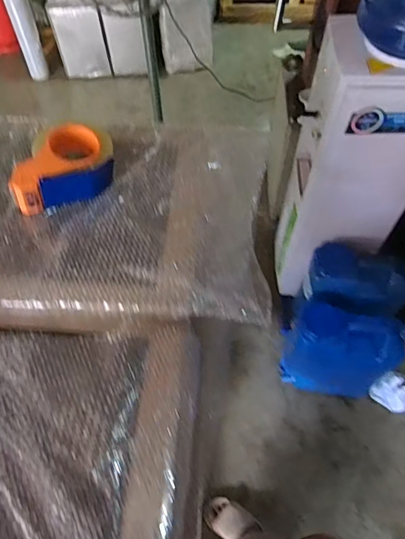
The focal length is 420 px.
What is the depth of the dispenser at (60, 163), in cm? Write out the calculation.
Edge pixels: (10, 175), (113, 174)
True span ≈ 16.0 cm
Apparent span = √((113 - 10)² + (175 - 174)²) = 103 px
Depth = focal length · true span / apparent span = 420 · 16.0 / 103 = 65.2 cm
